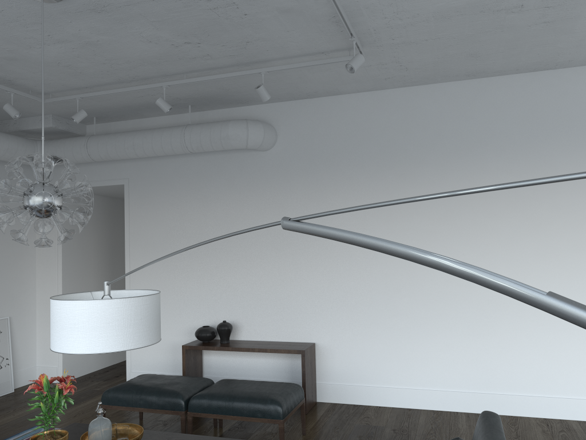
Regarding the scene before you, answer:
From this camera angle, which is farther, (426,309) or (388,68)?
(426,309)

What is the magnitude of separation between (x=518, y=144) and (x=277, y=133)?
2448 millimetres

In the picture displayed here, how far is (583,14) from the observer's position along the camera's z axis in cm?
360

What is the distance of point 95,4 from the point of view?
326 cm

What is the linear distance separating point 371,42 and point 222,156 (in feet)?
7.83

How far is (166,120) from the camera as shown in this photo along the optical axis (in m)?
6.03

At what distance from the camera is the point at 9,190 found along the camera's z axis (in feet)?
9.07

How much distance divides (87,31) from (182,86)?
1382 millimetres

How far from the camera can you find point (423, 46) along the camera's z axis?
13.5 ft

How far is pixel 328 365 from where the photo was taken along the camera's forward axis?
5.32 meters

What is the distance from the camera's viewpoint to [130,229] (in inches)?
241

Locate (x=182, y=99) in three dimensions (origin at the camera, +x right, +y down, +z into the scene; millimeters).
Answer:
(-1176, -1279, 5416)

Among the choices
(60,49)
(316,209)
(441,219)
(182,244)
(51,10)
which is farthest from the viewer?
(182,244)

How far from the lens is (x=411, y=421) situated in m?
4.66

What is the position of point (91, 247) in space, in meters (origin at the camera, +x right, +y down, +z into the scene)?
(-2.77, 0.37, 6.96)

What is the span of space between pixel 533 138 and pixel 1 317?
20.2 feet

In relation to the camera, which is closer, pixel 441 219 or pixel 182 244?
pixel 441 219

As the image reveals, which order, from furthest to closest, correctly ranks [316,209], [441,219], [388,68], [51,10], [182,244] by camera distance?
[182,244] > [316,209] > [441,219] > [388,68] > [51,10]

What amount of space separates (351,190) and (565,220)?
6.64 feet

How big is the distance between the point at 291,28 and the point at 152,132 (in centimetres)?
248

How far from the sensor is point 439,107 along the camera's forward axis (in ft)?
16.6

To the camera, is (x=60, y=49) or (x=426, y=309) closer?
(x=60, y=49)

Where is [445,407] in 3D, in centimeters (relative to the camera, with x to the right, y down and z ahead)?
(148, 181, 493)
